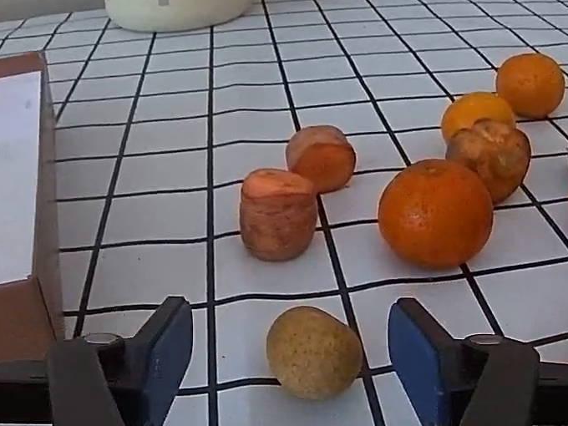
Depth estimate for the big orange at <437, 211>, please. Approx. 8.3 in
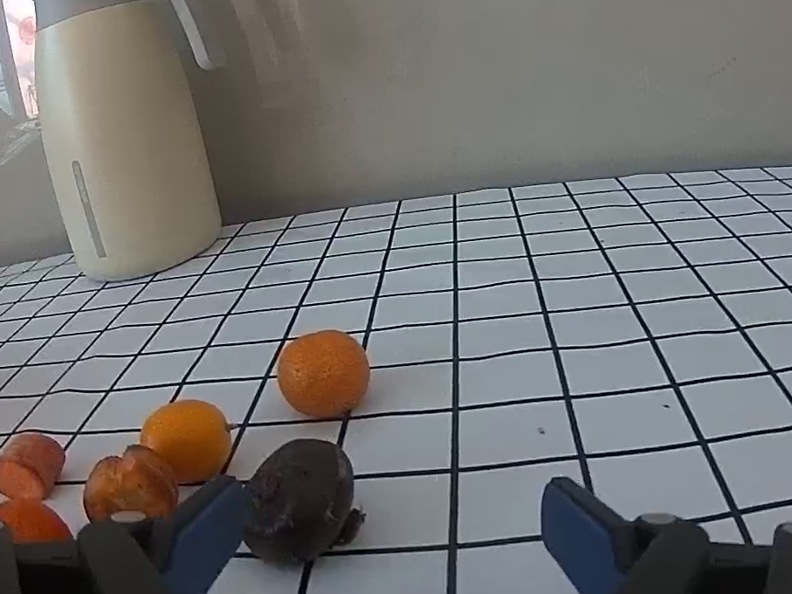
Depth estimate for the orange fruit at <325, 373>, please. Approx. 10.5 in
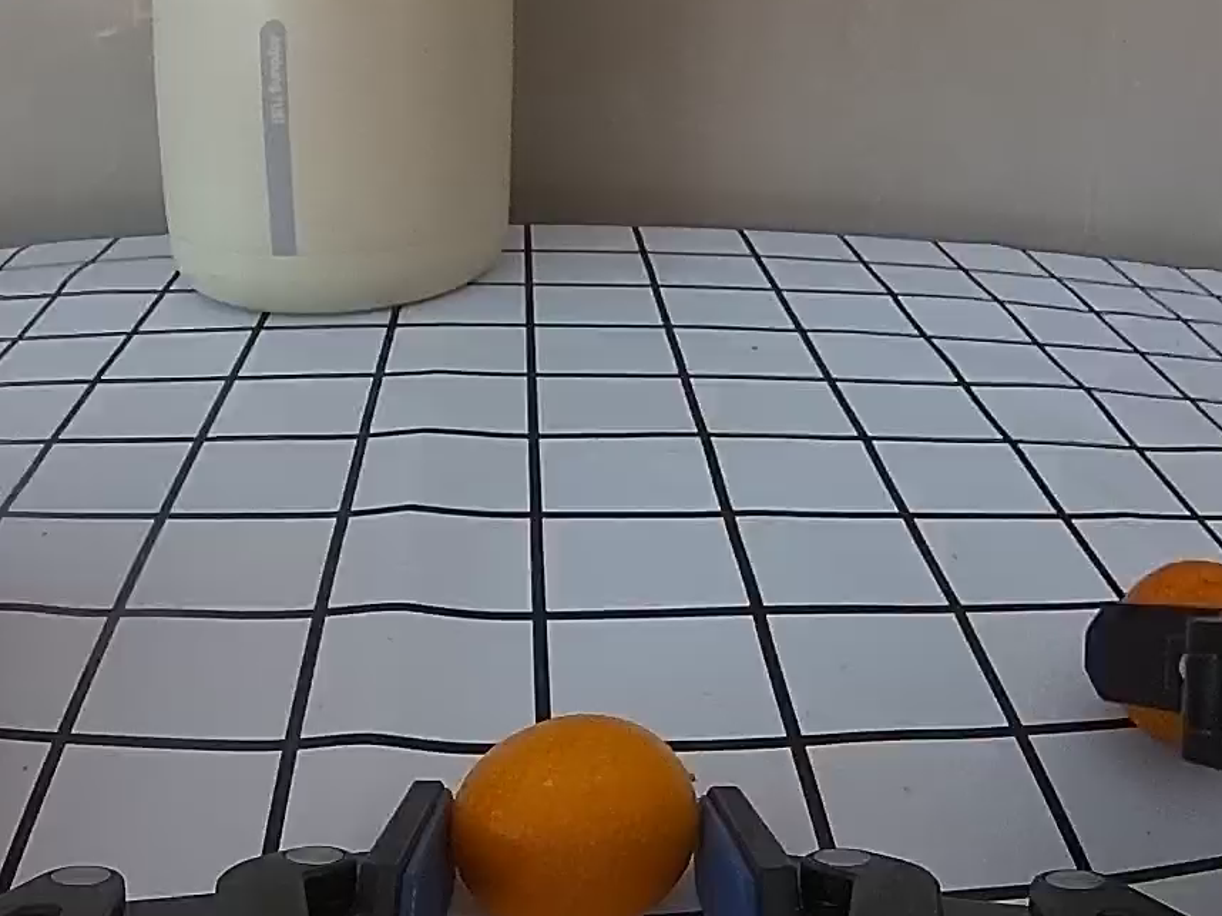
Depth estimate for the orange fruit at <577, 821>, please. Approx. 5.3 in
